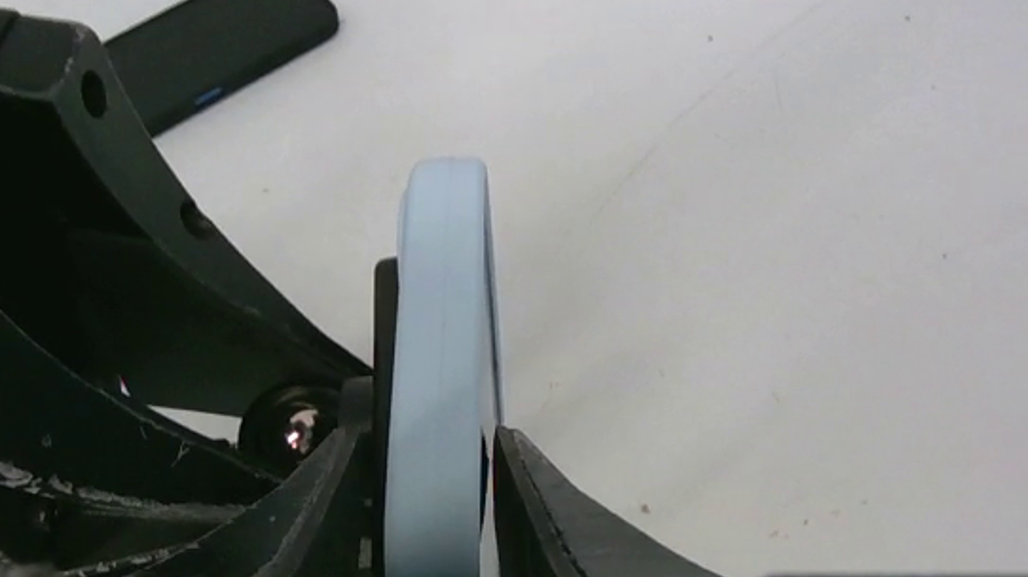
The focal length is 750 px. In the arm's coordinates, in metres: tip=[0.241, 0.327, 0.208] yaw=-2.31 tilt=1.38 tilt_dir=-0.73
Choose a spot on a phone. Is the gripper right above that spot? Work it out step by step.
Phone: at (258, 19)
Spot straight below the gripper: (427, 445)
Error right in the image ≈ -0.111 m
Error up in the image ≈ 0.346 m
Image right, in the arm's axes = (cos(yaw), sin(yaw)) = (cos(-2.31), sin(-2.31)) = (-0.674, -0.739)
Image up, in the arm's axes = (-sin(yaw), cos(yaw)) = (0.739, -0.674)
Move = error right × image right + error up × image up = -0.111 × (-0.674, -0.739) + 0.346 × (0.739, -0.674) = (0.331, -0.151) m
Goal = tip + move = (0.241, 0.327) + (0.331, -0.151) = (0.572, 0.176) m
Length of the move = √(0.331² + (-0.151)²) = 0.364 m
Lined up (within 0.02 m)? 0.364 ≥ 0.02, so no
